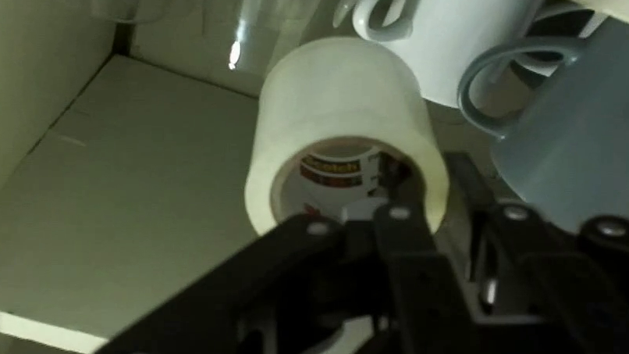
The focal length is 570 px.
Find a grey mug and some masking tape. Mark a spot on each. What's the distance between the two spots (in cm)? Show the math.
Grey mug: pixel (618, 113), depth ≈ 27.1 cm
Masking tape: pixel (346, 83), depth ≈ 16.5 cm
Difference in the image plane ≈ 13.4 cm
Depth difference = 27.1 - 16.5 = 10.6 cm
Straight-line distance = sqrt(difference in the image plane^2 + depth difference^2) = sqrt(13.4^2 + 10.6^2) = 17.1 cm
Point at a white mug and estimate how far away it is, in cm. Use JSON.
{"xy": [462, 19], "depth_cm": 32.2}
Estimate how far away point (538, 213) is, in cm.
12.9
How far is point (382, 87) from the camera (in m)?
0.167
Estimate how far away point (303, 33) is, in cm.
31.0
